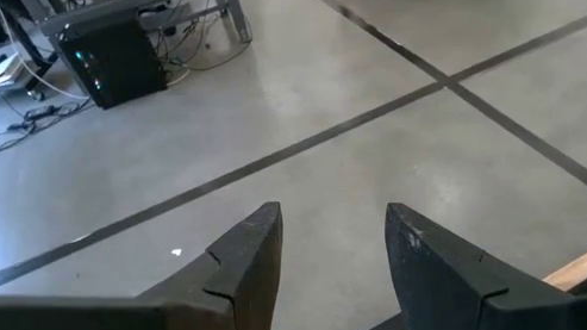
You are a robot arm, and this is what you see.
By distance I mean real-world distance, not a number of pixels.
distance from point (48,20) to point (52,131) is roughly 0.69 m
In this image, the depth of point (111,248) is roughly 1.73 m.
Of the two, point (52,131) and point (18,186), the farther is point (52,131).
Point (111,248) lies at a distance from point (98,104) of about 1.25 m.
